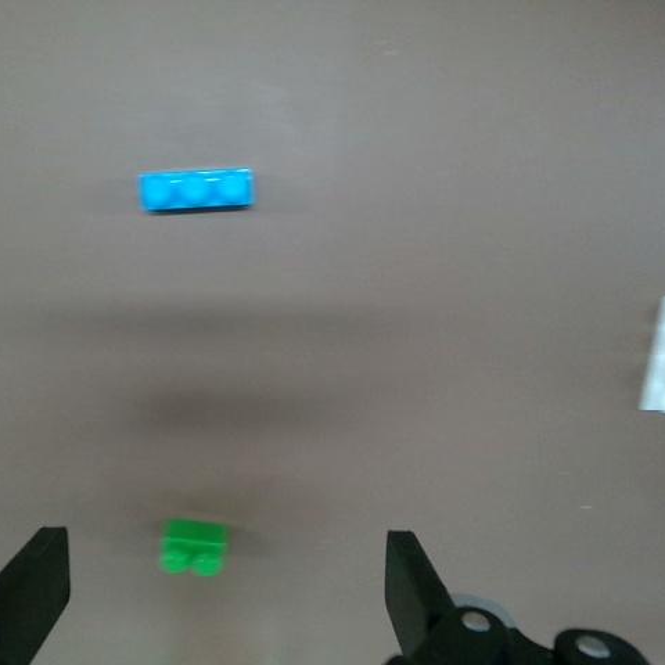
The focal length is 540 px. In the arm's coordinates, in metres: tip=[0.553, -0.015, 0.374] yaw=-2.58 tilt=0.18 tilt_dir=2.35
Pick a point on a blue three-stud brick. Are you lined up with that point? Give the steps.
Blue three-stud brick: at (220, 187)
Where the gripper would land: (237, 300)
Error right in the picture ≈ -0.011 m
Error up in the picture ≈ 0.107 m
Picture right, in the arm's axes = (cos(yaw), sin(yaw)) = (cos(-2.58), sin(-2.58)) = (-0.846, -0.533)
Picture up, in the arm's axes = (-sin(yaw), cos(yaw)) = (0.533, -0.846)
Move = error right * picture right + error up * picture up = -0.011 * (-0.846, -0.533) + 0.107 * (0.533, -0.846) = (0.066, -0.085) m
Target = tip + move = (0.553, -0.015) + (0.066, -0.085) = (0.619, -0.100) m
Distance to move = sqrt(0.066^2 + (-0.085)^2) = 0.108 m
Lined up (within 0.02 m)? 0.108 >= 0.02, so no
